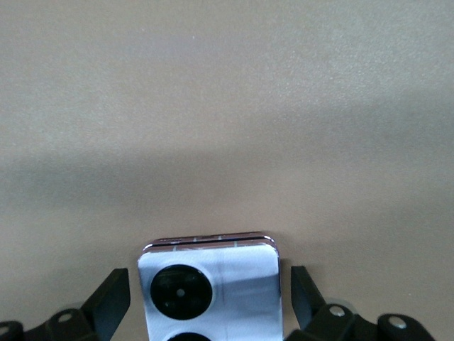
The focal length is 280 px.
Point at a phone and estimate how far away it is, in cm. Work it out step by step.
Location: (211, 288)
Endpoints: (143, 293), (279, 285)
Apparent size = √((279 − 143)² + (293 − 285)²) = 136 px
Real size ≈ 7.0 cm
Distance from the camera = focal length × real size / apparent size = 280 × 7.0 / 136 = 14.4 cm
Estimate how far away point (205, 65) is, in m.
0.138
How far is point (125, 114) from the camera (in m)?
0.143
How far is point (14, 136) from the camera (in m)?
0.145
